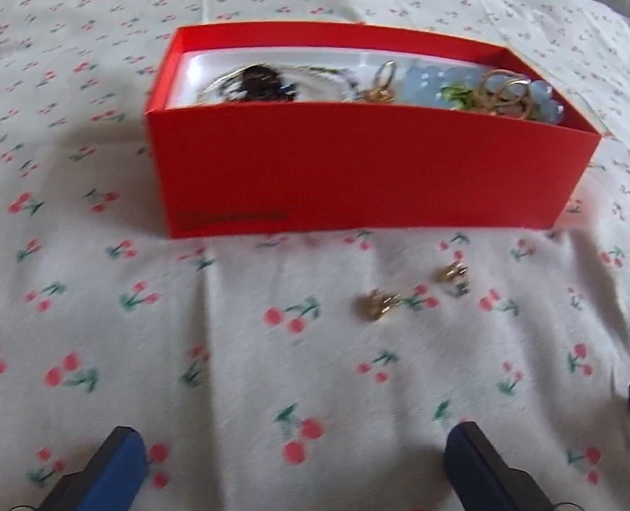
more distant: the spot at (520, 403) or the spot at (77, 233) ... spot at (77, 233)
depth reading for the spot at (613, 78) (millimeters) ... 350
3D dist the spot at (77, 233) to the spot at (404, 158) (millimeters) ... 128
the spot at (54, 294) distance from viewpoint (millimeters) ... 128
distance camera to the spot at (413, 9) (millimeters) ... 360
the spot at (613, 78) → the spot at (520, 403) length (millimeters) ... 434
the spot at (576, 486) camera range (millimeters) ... 98
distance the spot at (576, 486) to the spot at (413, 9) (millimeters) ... 412
